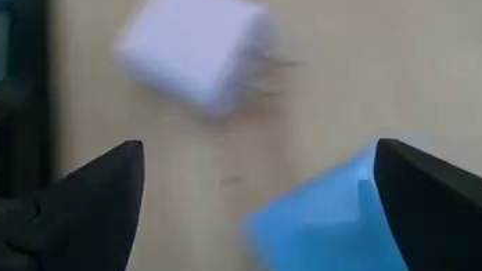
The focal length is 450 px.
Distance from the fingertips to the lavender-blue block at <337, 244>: 3.6 cm.
